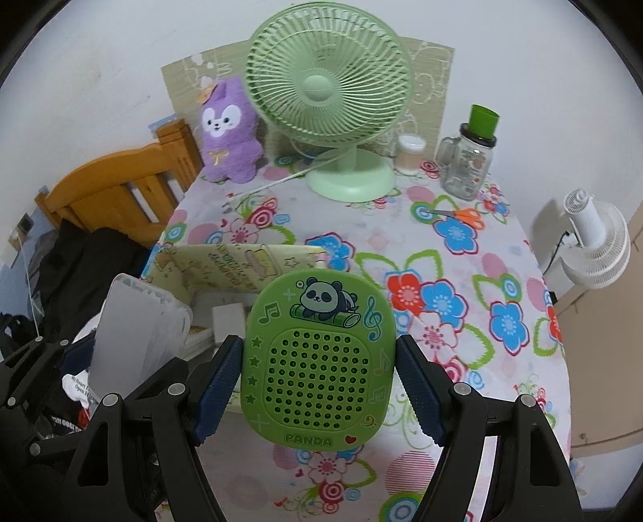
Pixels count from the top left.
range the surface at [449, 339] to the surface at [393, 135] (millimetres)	430
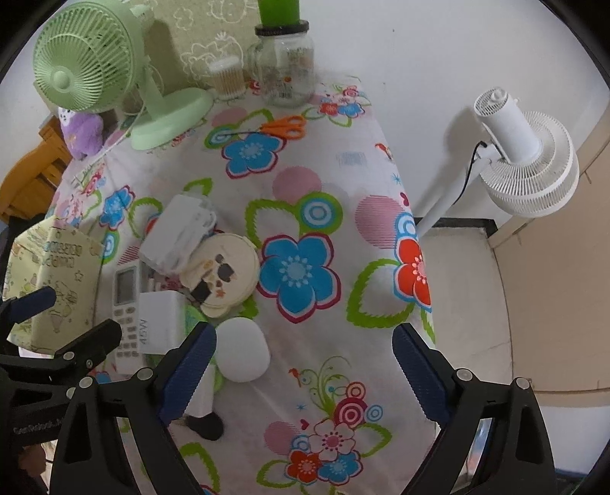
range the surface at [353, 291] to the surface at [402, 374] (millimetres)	90
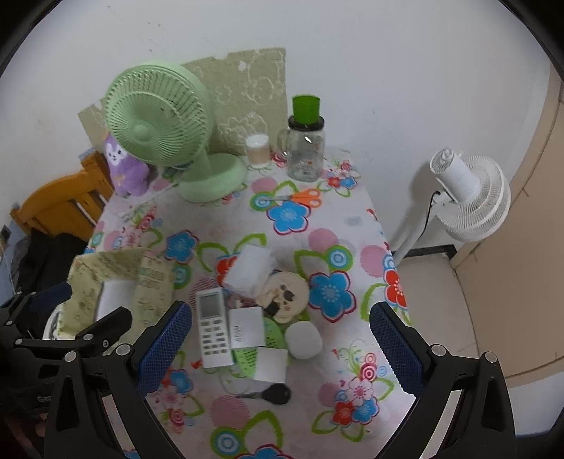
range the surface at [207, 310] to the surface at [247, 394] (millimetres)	138
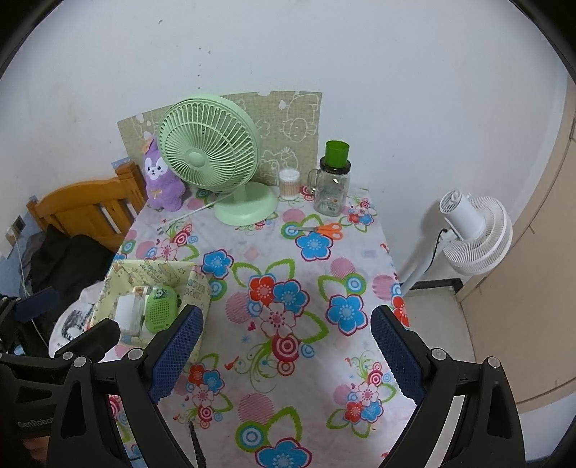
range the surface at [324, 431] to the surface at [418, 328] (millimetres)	1077
